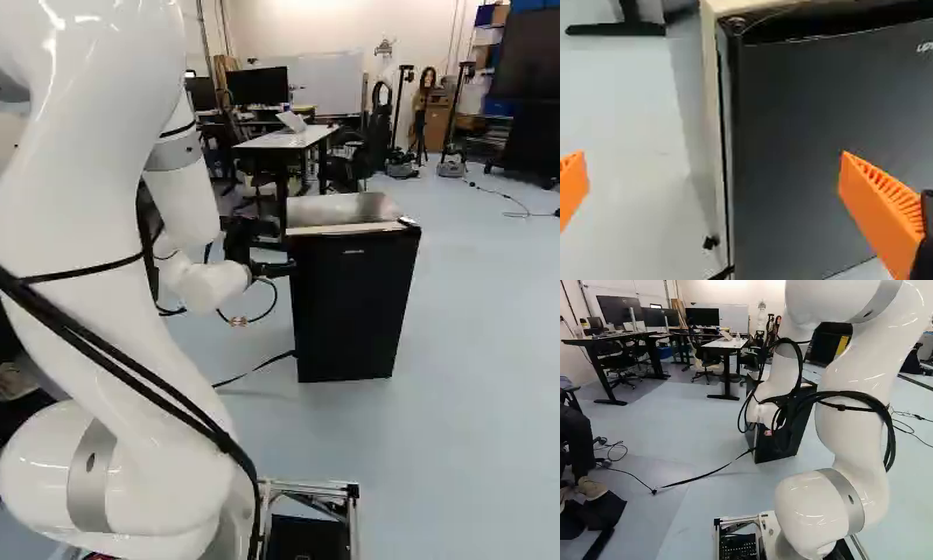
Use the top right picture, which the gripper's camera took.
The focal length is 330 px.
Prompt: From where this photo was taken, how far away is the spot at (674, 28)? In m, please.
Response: 0.490

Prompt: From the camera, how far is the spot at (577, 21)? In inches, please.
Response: 64.1

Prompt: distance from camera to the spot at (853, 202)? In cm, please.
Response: 18.2

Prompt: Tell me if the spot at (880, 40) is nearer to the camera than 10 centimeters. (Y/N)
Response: N

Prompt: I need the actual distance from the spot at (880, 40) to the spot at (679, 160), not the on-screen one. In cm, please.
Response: 87.2

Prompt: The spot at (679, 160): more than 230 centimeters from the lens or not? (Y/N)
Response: N

